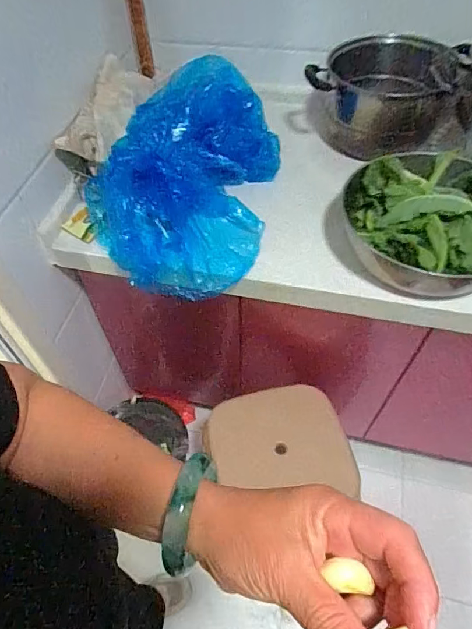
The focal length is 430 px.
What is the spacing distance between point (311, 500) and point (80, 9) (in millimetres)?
1170

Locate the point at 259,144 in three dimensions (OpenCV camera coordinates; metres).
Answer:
(0.041, -0.327, 0.877)

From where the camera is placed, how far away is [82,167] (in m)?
0.844

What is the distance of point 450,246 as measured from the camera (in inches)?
28.49

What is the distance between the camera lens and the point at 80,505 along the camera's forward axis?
277 millimetres

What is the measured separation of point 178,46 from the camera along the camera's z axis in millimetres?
1130

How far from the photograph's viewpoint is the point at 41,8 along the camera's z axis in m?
1.029

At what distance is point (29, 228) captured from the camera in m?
0.785

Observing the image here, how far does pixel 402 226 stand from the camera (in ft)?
2.542

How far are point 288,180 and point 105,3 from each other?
0.527 m

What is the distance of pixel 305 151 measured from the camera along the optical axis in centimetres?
102.4

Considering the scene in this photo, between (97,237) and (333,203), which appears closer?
(97,237)

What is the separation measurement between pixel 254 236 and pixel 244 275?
0.083 m

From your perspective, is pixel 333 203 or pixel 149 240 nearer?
pixel 149 240

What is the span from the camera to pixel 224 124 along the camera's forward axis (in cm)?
84.9

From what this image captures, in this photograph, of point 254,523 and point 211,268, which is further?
point 211,268

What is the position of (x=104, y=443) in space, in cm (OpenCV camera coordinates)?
(-9.2, 9.1, 28.8)

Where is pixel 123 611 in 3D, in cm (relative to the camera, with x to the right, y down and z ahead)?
(-9.2, 24.4, 32.9)

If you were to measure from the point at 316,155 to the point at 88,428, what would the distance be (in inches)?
34.40

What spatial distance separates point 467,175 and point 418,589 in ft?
2.645

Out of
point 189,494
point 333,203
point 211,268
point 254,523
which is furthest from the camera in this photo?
point 333,203

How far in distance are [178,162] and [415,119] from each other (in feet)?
1.551

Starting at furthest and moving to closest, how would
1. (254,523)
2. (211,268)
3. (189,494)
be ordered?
1. (211,268)
2. (189,494)
3. (254,523)
